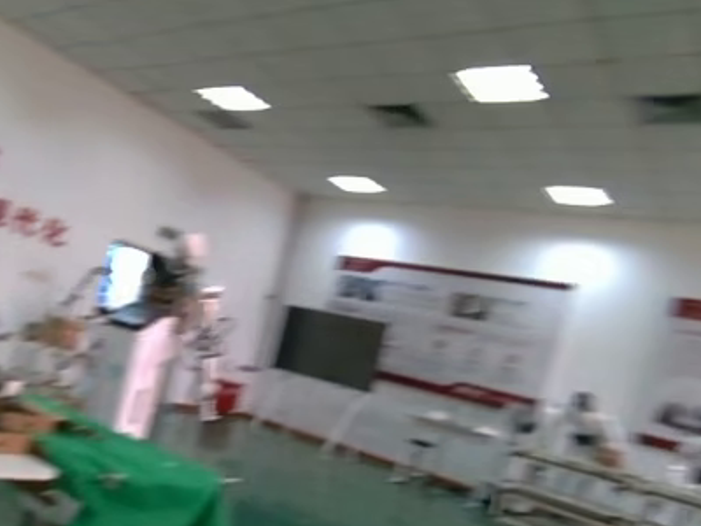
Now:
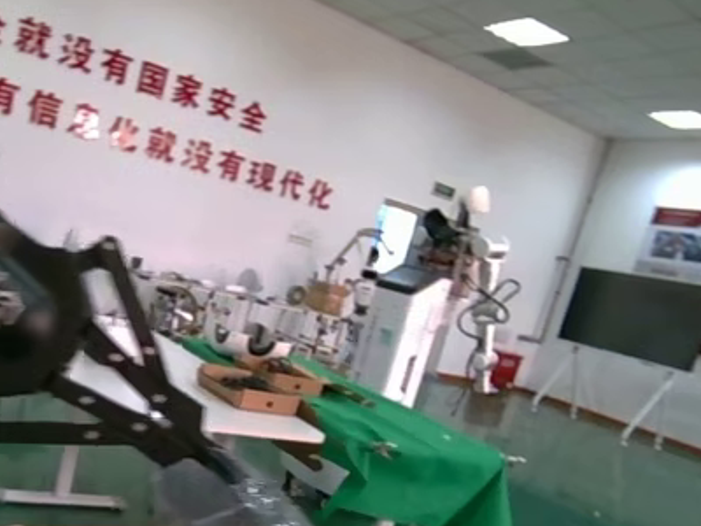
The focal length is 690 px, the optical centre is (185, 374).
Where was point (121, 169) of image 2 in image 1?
out of view
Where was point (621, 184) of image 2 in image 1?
[313, 235]
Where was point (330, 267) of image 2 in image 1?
[64, 303]
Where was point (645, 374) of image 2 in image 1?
[338, 396]
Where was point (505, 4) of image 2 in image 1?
[213, 71]
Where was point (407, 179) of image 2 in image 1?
[135, 221]
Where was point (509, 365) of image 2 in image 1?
[231, 393]
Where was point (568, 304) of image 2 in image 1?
[279, 337]
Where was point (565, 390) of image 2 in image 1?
[278, 413]
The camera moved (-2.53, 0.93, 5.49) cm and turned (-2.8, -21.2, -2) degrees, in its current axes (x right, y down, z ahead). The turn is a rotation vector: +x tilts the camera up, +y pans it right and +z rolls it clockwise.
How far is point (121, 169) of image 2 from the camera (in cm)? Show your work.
Same point in image 1: out of view, so can't triangulate
Estimated depth ≈ 590.9 cm
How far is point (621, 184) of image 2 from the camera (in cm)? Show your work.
Same point in image 1: (313, 235)
Lens distortion: small
Corrected for the turn = (313, 235) rotated by (2.8, 21.2, 2) degrees = (622, 184)
Shift in x = 622 - 621 = 1 px, too small to triangulate
Estimated depth ≈ 679.1 cm
